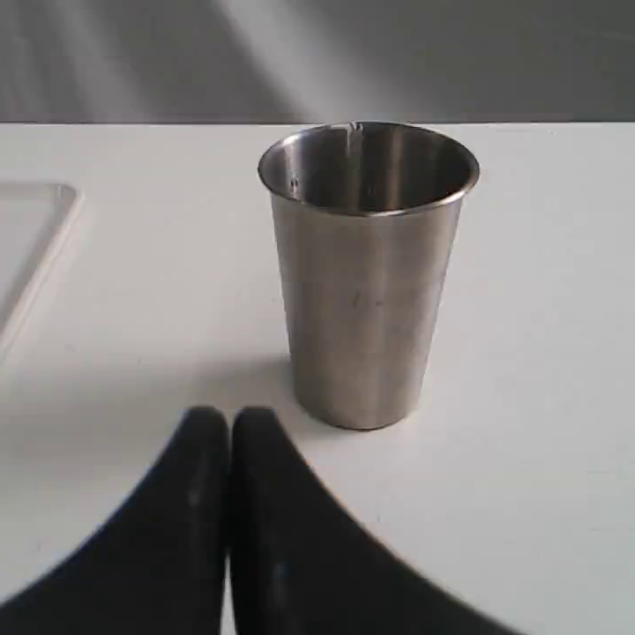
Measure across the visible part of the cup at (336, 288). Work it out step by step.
Actual span ≈ 14.1 cm
Opposite edges: (303, 408), (382, 122)
Span in the image = sqrt((382 - 303)^2 + (408 - 122)^2) = 297 px
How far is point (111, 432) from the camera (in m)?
0.383
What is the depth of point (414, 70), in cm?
103.8
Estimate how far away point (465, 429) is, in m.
0.379
